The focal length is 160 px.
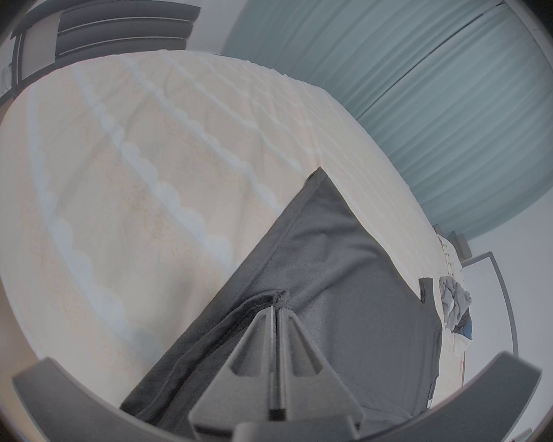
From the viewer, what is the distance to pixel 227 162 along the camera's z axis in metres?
0.157

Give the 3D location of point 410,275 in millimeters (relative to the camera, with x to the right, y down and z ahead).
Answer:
(303, 120, 296)

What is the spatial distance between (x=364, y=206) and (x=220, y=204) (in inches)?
10.59

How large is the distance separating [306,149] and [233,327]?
0.269m

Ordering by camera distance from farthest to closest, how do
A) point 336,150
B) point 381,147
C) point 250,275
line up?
point 381,147 → point 336,150 → point 250,275

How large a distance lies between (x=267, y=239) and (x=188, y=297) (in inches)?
3.02

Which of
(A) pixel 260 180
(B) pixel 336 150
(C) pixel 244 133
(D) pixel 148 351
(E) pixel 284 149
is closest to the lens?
(D) pixel 148 351

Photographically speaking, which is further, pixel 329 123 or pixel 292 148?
pixel 329 123

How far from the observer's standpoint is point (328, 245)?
0.559ft

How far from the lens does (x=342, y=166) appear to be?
318 millimetres

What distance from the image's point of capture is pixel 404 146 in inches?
42.96

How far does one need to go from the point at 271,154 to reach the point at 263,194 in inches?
2.79

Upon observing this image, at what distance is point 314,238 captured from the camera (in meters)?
0.165

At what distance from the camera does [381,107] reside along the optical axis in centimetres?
103.6

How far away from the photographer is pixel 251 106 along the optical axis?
0.797ft

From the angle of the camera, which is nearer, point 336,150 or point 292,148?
point 292,148

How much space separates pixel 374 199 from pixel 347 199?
141 millimetres

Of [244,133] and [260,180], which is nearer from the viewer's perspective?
[260,180]

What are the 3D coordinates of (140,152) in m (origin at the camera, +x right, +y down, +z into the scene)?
(-0.115, -0.060, 0.110)

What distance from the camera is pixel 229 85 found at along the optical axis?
0.248 m

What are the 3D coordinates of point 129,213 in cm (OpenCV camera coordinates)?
(-9.9, -0.6, 8.9)

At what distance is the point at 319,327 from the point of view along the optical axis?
0.382 ft

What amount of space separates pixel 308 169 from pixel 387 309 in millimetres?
232
